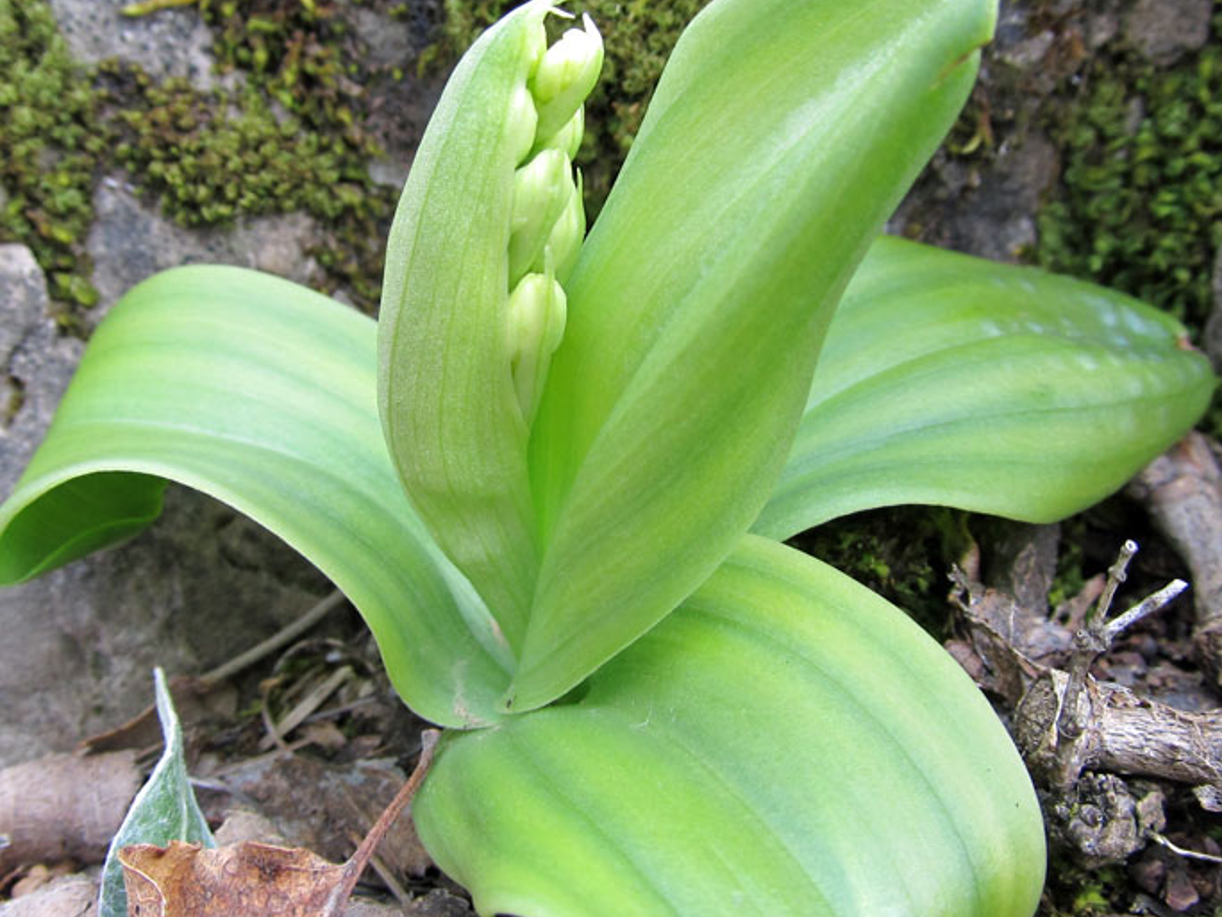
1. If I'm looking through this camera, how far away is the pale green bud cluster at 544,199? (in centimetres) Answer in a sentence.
The pale green bud cluster at 544,199 sits 15.8 centimetres from the camera.
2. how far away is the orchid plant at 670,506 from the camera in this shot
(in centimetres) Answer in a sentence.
The orchid plant at 670,506 appears at a camera distance of 15.6 centimetres.
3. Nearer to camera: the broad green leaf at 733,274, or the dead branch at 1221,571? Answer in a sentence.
Comparing the broad green leaf at 733,274 with the dead branch at 1221,571, the nearer to the camera is the broad green leaf.
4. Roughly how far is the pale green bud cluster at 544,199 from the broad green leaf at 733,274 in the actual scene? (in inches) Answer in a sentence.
As the crow flies, the pale green bud cluster at 544,199 to the broad green leaf at 733,274 is 1.0 inches.
